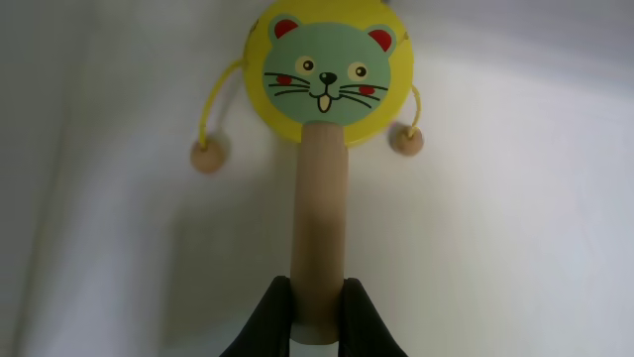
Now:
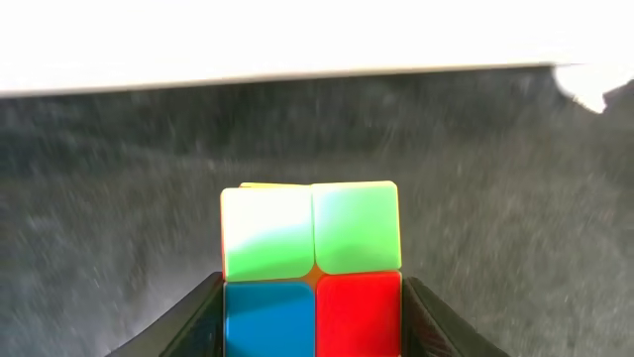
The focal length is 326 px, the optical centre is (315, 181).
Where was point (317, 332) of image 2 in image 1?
moved
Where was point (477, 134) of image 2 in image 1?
out of view
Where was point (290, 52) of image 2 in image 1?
out of view
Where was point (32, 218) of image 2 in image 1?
out of view
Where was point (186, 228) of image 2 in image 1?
out of view
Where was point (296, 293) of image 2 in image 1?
moved
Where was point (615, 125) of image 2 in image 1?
out of view
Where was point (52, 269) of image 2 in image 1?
out of view
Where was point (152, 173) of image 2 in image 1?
out of view
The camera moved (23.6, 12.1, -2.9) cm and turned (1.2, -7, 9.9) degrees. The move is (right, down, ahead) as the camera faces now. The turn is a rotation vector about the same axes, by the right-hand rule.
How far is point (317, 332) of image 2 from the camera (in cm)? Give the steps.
In image 1: it moved, so can't triangulate
Estimated depth ≈ 8.3 cm
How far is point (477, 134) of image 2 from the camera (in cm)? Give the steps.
In image 1: out of view, so can't triangulate
Estimated depth ≈ 26.7 cm
